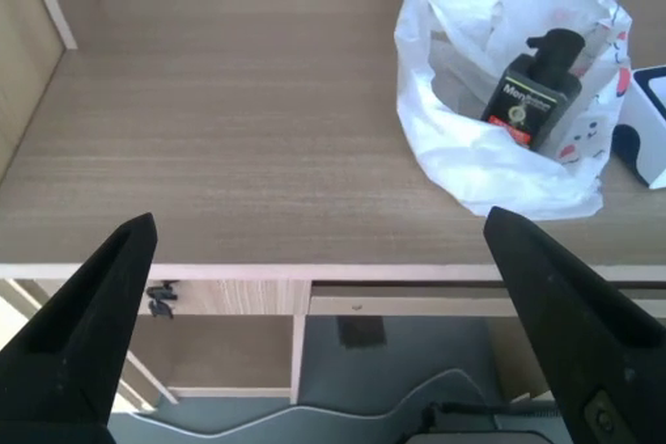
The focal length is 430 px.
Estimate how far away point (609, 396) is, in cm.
8.1
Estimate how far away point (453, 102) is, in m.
0.492
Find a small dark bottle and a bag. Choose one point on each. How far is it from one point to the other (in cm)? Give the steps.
Small dark bottle: pixel (538, 89), depth ≈ 37.9 cm
Bag: pixel (459, 37), depth ≈ 51.5 cm
Difference across the image ≈ 11.4 cm
Depth difference = 51.5 - 37.9 = 13.6 cm
Total distance = sqrt(difference across the image^2 + depth difference^2) = sqrt(11.4^2 + 13.6^2) = 17.7 cm
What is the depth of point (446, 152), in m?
0.398
